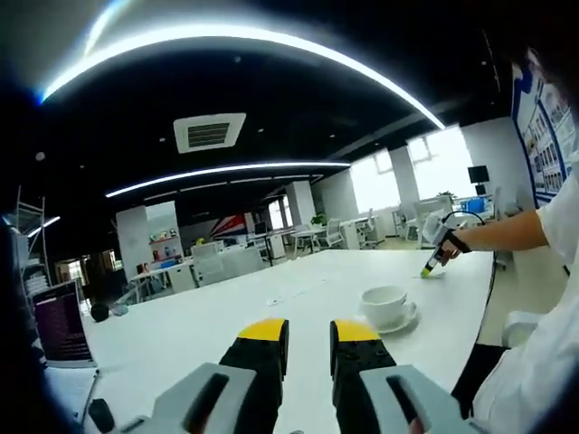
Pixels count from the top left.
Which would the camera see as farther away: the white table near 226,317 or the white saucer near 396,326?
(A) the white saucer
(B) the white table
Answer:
B
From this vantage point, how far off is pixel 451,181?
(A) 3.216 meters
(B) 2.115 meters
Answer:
A
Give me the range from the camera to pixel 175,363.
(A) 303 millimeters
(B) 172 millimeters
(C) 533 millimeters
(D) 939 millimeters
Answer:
A
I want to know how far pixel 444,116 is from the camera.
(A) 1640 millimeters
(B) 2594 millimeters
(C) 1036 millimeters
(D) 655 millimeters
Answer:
B
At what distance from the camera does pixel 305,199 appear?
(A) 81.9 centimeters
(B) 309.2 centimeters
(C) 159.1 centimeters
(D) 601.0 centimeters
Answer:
D
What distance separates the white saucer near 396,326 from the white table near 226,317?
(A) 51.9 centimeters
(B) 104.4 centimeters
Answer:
A
